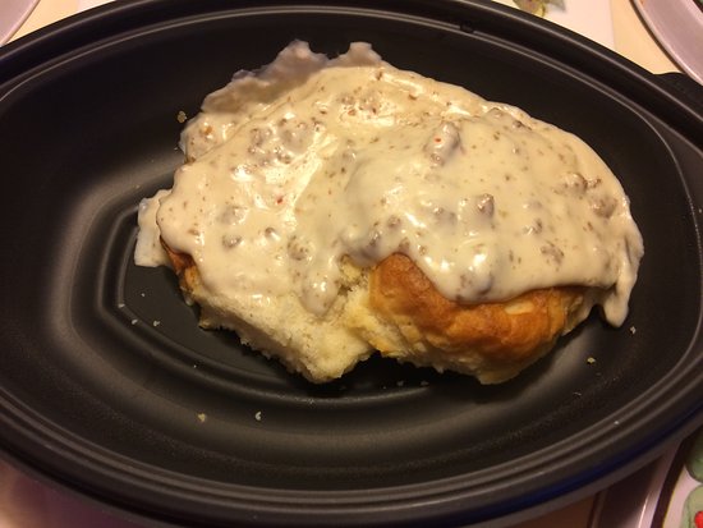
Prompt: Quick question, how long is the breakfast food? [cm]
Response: 16 centimetres

